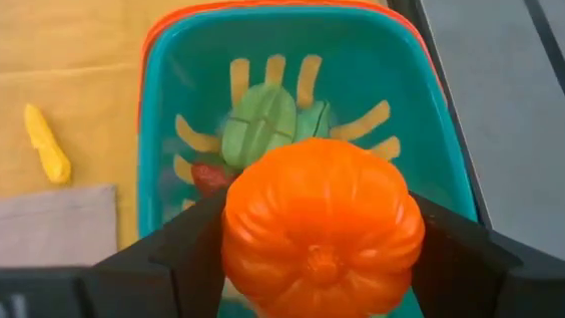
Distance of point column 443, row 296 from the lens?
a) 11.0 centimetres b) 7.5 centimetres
b
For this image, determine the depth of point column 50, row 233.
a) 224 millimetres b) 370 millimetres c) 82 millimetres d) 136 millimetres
a
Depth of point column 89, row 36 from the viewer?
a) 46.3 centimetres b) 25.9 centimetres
b
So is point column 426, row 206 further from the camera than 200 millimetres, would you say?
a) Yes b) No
b
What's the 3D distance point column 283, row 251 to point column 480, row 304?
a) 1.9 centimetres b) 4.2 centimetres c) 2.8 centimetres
b
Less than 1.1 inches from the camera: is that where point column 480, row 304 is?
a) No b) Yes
a
